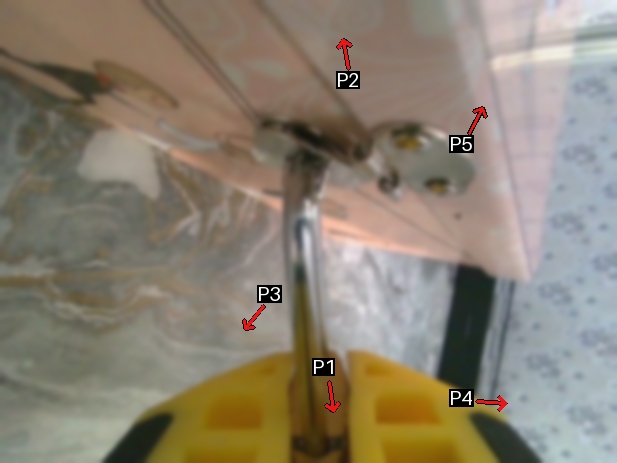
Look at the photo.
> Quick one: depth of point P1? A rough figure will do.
I'd say 7 cm.
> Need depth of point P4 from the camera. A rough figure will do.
The depth is 59 cm.
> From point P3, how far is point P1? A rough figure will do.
My estimate is 8 cm.
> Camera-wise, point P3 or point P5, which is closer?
Point P5 is closer.
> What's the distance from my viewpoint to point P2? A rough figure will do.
The camera is 4 cm from point P2.
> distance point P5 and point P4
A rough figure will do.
68 cm or so.
